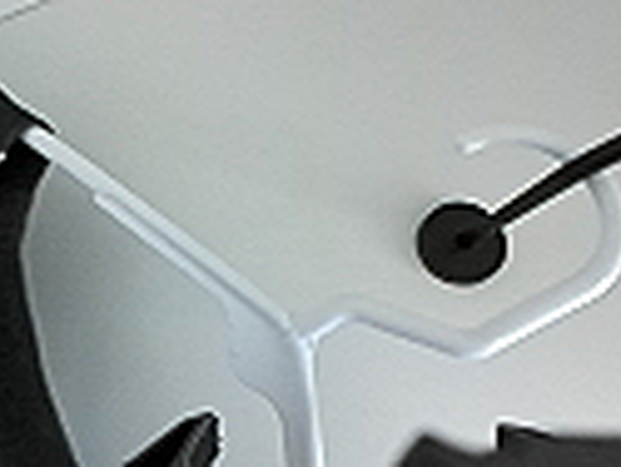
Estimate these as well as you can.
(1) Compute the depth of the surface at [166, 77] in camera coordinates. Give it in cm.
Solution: 24.9 centimetres
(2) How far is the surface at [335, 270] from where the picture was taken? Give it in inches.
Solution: 9.1 inches
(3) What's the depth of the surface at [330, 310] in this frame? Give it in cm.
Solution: 22.6 centimetres
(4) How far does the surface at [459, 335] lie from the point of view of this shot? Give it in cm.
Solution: 22.9 centimetres
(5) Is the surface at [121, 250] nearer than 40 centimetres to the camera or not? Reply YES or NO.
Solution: YES
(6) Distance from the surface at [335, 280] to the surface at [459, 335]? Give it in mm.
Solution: 67 millimetres
